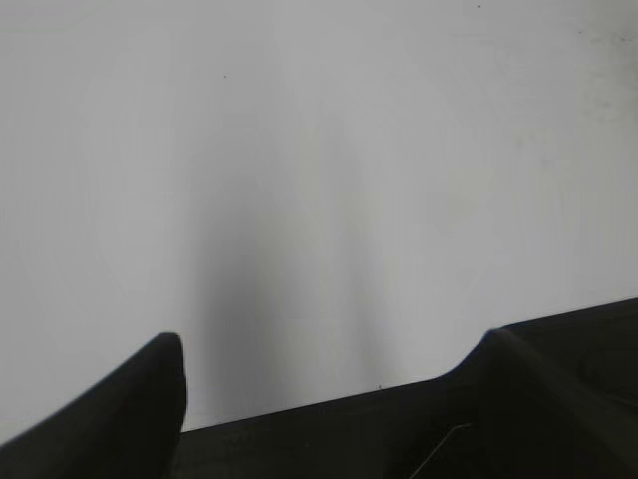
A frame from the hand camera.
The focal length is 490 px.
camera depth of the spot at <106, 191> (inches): 16
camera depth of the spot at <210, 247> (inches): 15
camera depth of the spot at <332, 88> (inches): 17
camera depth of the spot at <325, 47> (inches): 17
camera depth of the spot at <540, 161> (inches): 15
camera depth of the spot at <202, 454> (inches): 13
